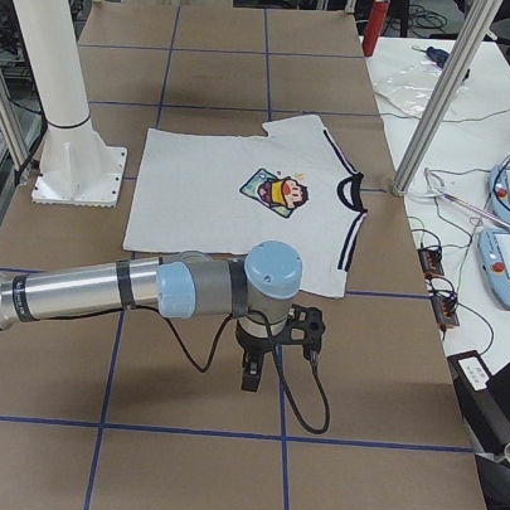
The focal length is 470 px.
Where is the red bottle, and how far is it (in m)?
(375, 20), 1.996 m
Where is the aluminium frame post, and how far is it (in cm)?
(472, 25), 102.5 cm
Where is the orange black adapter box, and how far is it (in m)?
(430, 258), 1.383 m
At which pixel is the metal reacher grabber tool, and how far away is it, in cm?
(435, 184), 162.0 cm
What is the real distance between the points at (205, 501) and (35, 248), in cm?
81.5
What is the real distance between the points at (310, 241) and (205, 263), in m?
0.776
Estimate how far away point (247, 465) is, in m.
0.976
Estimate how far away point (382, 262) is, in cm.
129.1
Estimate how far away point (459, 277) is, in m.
1.366
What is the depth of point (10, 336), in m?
1.153
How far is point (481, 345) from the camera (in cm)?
125.0
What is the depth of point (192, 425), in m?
1.024
